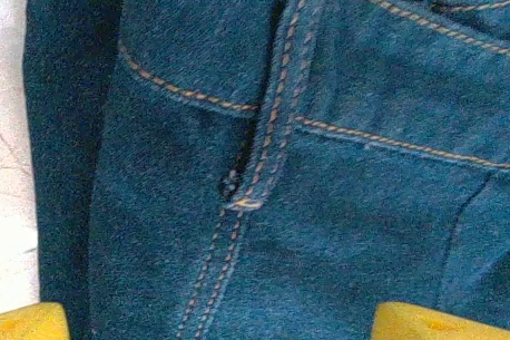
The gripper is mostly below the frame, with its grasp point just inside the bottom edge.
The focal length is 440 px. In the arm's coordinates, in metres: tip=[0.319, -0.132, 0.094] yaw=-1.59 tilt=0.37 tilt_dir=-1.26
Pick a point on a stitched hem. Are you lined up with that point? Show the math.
Stitched hem: at (327, 128)
Spot straight below the gripper: (178, 251)
Error right in the picture ≈ 0.043 m
Error up in the picture ≈ 0.032 m
Picture right, in the arm's axes = (cos(yaw), sin(yaw)) = (cos(-1.59), sin(-1.59)) = (-0.019, -1.000)
Picture up, in the arm's axes = (-sin(yaw), cos(yaw)) = (1.000, -0.019)
Move = error right * picture right + error up * picture up = 0.043 * (-0.019, -1.000) + 0.032 * (1.000, -0.019) = (0.031, -0.044) m
Goal = tip + move = (0.319, -0.132) + (0.031, -0.044) = (0.350, -0.176) m
Length of the move = sqrt(0.031^2 + (-0.044)^2) = 0.054 m
Lined up (within 0.02 m)? 0.054 >= 0.02, so no
